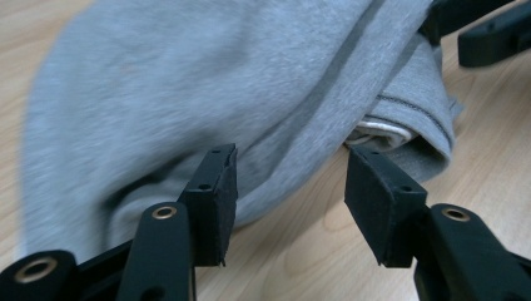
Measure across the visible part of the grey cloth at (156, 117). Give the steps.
Real size ≈ 20.0 cm
Edge pixels: (24, 143), (400, 70)
Size in the image = √((400 − 24)² + (143 − 70)²) = 383 px
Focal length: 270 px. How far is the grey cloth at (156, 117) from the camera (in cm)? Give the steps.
Distance from the camera = focal length × real size / size in the image = 270 × 20.0 / 383 = 14.1 cm
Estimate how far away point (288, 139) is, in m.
0.134
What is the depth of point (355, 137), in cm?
15.3
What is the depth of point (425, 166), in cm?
14.6
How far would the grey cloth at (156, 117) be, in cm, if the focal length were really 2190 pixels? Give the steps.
Distance from the camera = focal length × real size / size in the image = 2190 × 20.0 / 383 = 114.4 cm
